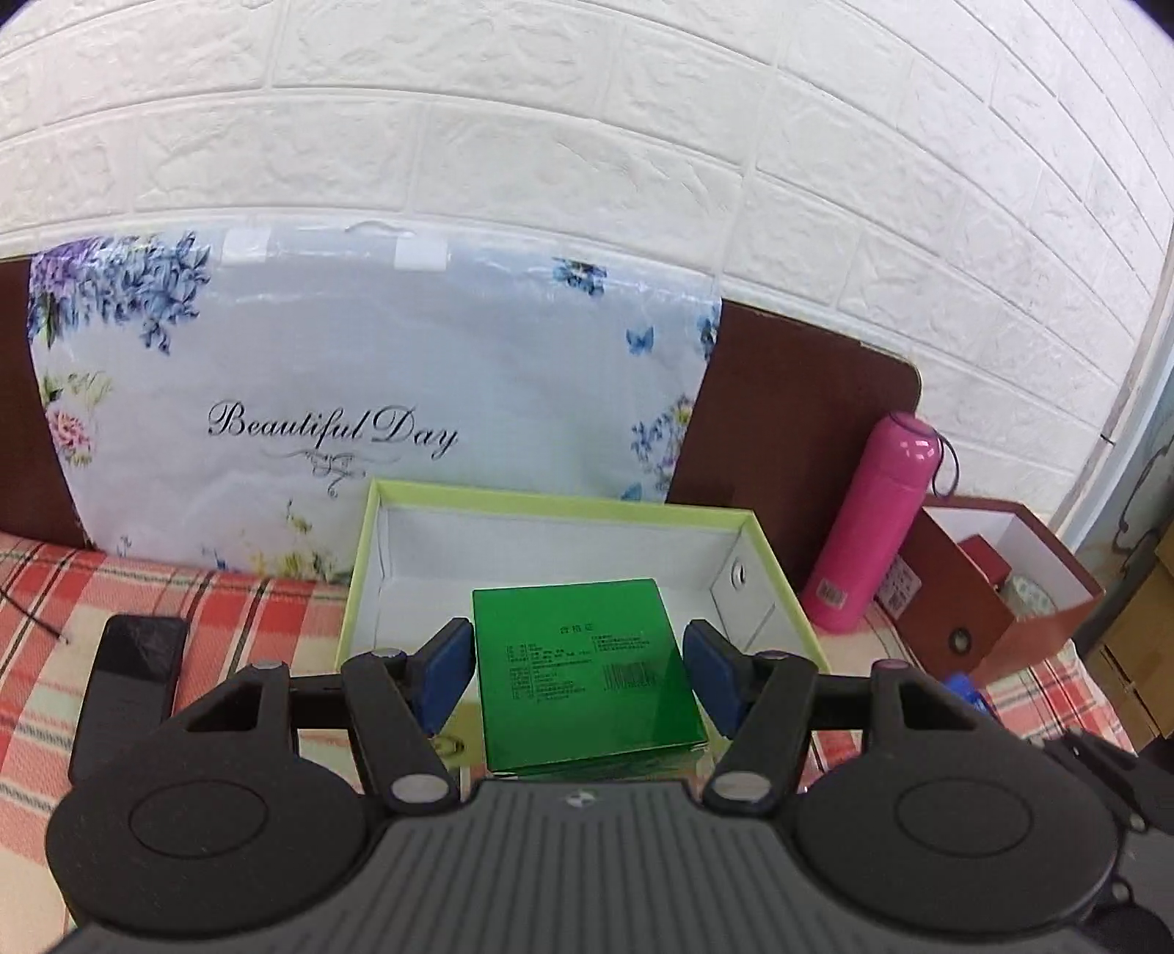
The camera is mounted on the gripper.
Depth reading at the black phone in inches? Digits only. -> 10.4
Can you estimate how wide the small green box actually is in inches? Digits only. -> 2.1
Now determine: the small green box or the pink flask, which is farther from the camera? -> pink flask
